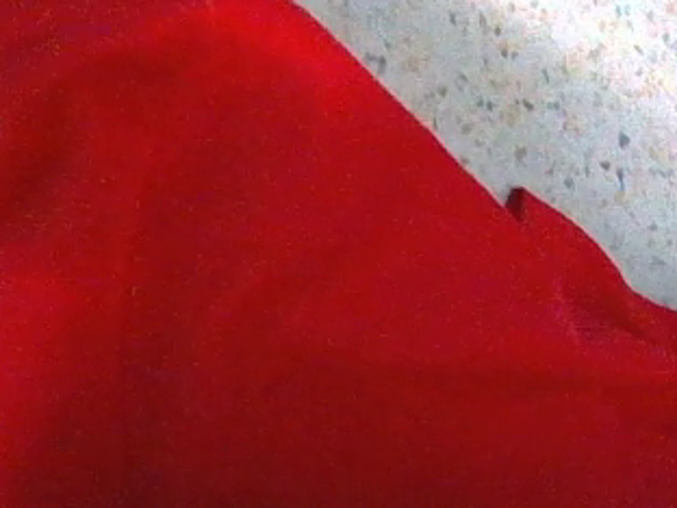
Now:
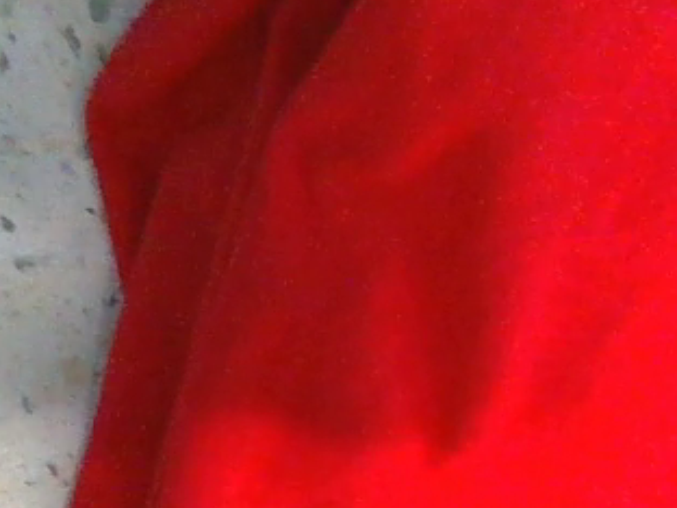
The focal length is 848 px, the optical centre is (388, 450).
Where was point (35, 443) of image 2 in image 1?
out of view
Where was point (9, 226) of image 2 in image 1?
out of view
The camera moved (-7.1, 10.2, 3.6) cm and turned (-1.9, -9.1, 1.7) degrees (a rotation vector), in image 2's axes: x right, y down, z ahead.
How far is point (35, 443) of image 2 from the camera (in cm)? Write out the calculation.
In image 1: out of view, so can't triangulate
Depth ~ 13.0 cm
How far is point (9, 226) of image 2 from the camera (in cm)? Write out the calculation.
In image 1: out of view, so can't triangulate
Depth ~ 11.9 cm
